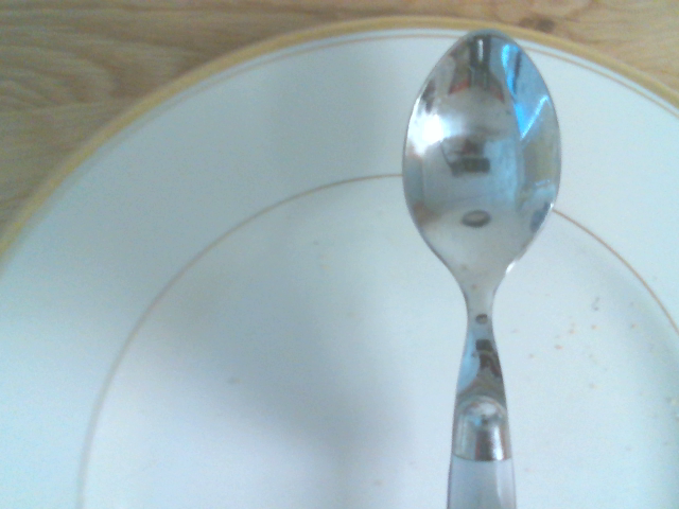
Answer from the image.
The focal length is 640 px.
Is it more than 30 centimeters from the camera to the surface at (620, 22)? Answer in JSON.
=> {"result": false}
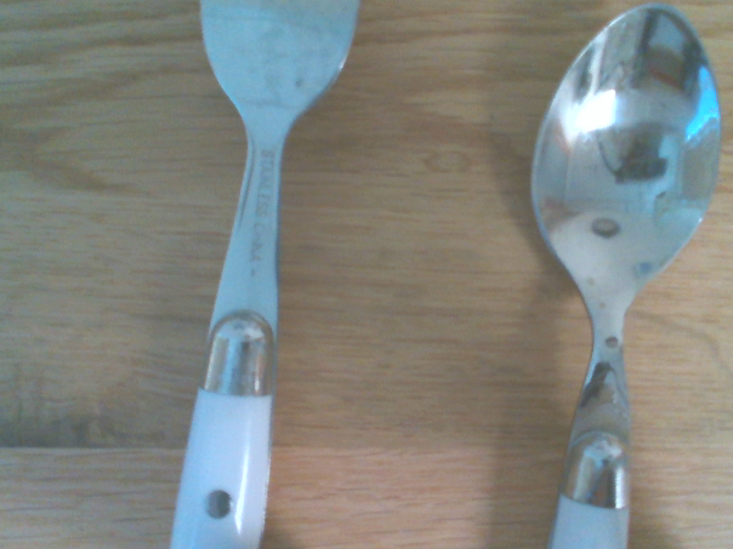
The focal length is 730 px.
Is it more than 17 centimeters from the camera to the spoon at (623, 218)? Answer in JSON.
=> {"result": false}
